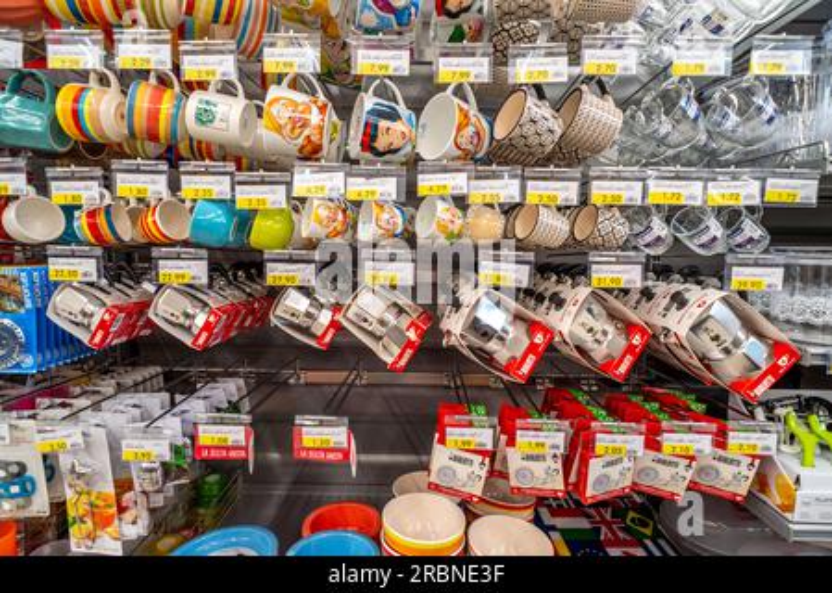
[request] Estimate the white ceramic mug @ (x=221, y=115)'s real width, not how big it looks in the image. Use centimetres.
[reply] Just about 8.6cm.
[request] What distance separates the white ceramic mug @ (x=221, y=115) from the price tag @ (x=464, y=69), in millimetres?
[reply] Around 324mm.
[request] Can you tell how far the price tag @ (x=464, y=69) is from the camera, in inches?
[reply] It's 26.5in away.
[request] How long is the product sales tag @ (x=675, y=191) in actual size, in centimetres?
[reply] I'd put the product sales tag @ (x=675, y=191) at 7.6cm.
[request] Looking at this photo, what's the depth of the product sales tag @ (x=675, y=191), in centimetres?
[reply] I'd estimate 69.6cm.
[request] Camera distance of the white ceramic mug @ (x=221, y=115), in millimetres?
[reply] 672mm.
